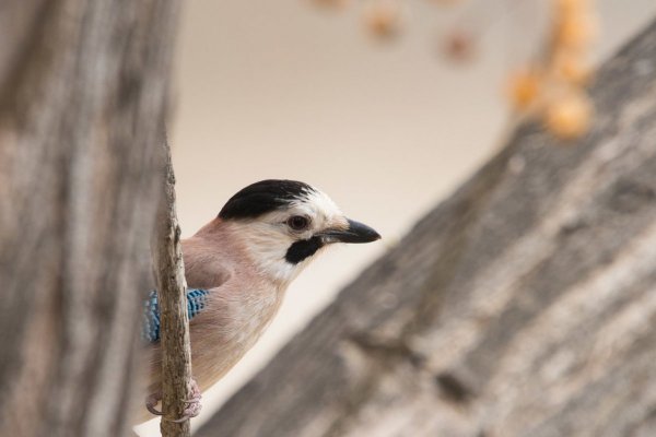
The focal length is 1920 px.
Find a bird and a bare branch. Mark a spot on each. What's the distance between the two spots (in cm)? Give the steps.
Bird: at (245, 275), depth: about 89.2 cm
Bare branch: at (173, 310), depth: about 67.8 cm
Offset in the image plane: about 1.7 cm
Depth offset = 89.2 - 67.8 = 21.4 cm
Distance = sqrt(offset in the image plane^2 + depth offset^2) = sqrt(1.7^2 + 21.4^2) = 21.5 cm
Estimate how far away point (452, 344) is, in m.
0.736
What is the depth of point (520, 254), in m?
0.757
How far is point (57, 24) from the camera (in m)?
0.536
